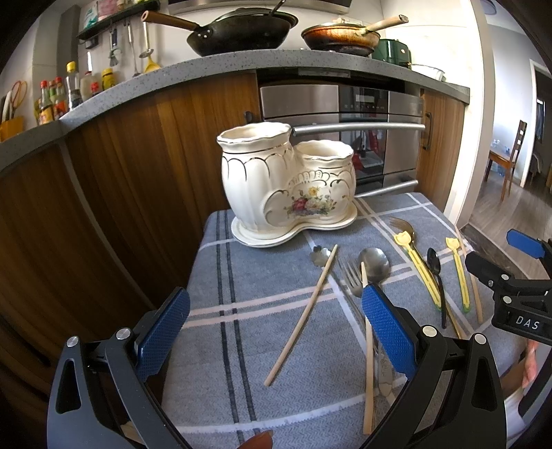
the pale wooden chopstick located at (304,313) vs the steel spoon located at (374,264) farther = steel spoon
the blue-grey checked tablecloth located at (259,349) depth (cm) = 17.7
the surface at (265,101) distance from lens (cm) = 40.3
the surface at (334,313) distance to camera (cm) = 20.1
Euclidean distance the surface at (265,101) to the pale wooden chopstick located at (304,313) (cm) = 41.7
viewer distance to the steel fork located at (350,273) (cm) = 24.2
